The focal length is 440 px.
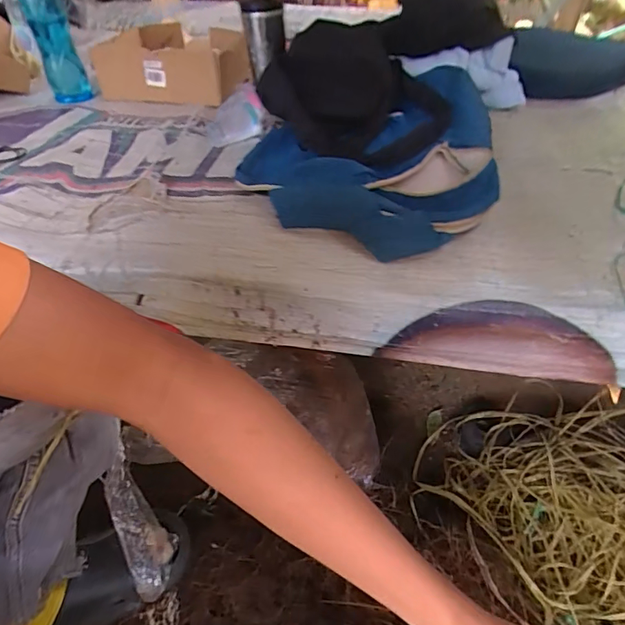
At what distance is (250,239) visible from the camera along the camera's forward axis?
56.4cm

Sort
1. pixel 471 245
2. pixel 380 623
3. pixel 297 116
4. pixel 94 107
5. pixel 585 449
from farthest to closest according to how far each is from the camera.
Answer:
1. pixel 94 107
2. pixel 297 116
3. pixel 585 449
4. pixel 471 245
5. pixel 380 623

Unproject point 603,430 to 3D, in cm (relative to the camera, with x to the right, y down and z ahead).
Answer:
(41.0, 16.6, 62.1)

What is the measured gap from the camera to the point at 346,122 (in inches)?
28.03

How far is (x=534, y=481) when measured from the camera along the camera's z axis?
639 mm

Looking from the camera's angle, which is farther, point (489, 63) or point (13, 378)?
point (489, 63)

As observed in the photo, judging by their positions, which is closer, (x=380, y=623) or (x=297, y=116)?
(x=380, y=623)

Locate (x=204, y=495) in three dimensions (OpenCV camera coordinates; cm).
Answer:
(-16.6, 28.1, 67.6)

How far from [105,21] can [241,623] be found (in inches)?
61.13

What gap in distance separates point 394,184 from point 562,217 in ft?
0.747

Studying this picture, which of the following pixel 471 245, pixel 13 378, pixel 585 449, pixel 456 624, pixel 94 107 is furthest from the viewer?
pixel 94 107

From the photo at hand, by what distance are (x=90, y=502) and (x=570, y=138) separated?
969 millimetres

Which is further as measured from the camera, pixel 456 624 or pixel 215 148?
pixel 215 148

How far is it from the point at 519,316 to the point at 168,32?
39.60 inches

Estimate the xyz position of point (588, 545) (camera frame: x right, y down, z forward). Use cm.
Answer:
(35.8, 30.2, 57.1)

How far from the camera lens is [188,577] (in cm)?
58.9

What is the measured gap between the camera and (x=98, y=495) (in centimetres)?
60.9

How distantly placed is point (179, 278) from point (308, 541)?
33.7 cm

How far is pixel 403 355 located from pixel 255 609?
0.351 meters

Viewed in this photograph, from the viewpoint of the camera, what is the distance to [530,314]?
0.480 m

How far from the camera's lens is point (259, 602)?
0.529 meters

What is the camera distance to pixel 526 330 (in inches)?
19.29

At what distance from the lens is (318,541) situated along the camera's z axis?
0.289 m
